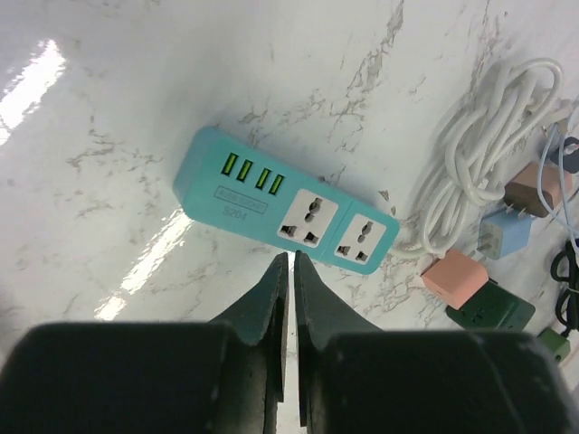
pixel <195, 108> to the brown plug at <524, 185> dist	32 cm.
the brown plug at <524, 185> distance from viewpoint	34 cm.
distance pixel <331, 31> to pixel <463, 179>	14 cm.
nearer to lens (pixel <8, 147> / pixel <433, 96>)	Pixel <8, 147>.
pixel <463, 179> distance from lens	27 cm.
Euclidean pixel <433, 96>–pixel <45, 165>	26 cm.
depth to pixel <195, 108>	20 cm.
